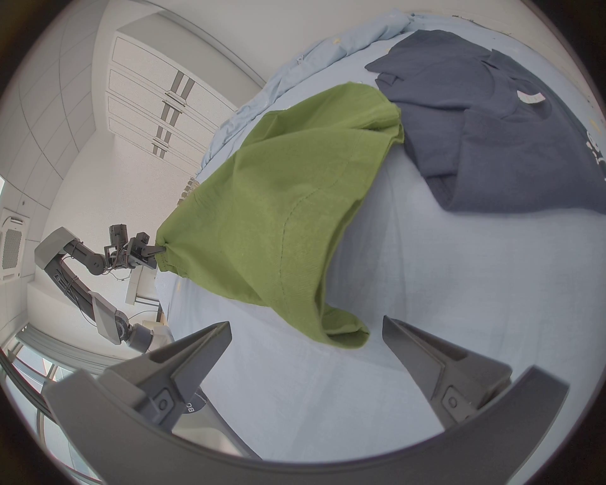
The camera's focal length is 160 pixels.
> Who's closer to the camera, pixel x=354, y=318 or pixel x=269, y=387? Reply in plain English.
That would be pixel x=354, y=318.
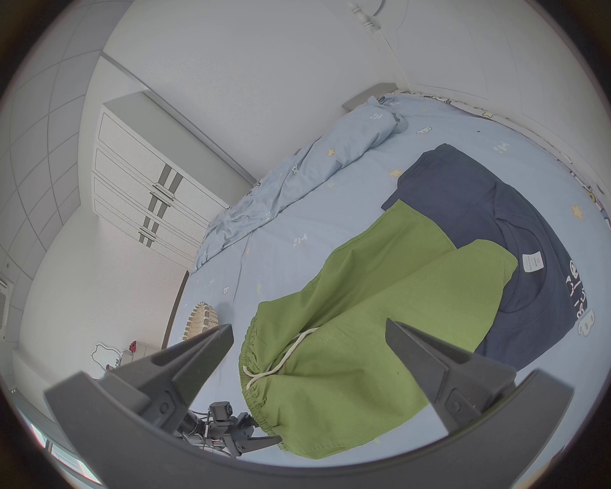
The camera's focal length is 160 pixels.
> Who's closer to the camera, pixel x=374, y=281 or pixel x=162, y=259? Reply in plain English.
That would be pixel x=374, y=281.
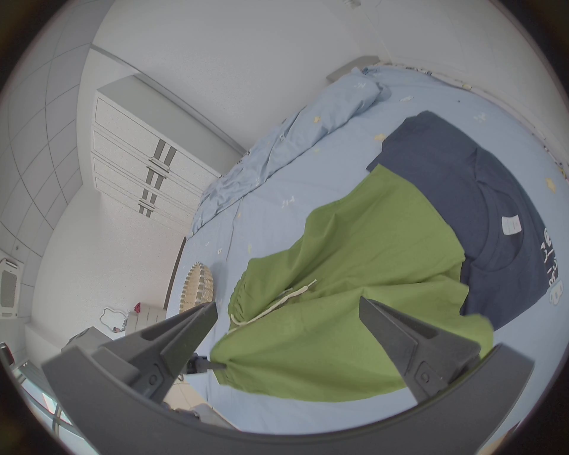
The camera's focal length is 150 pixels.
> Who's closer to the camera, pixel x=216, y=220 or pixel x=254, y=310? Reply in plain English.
That would be pixel x=254, y=310.
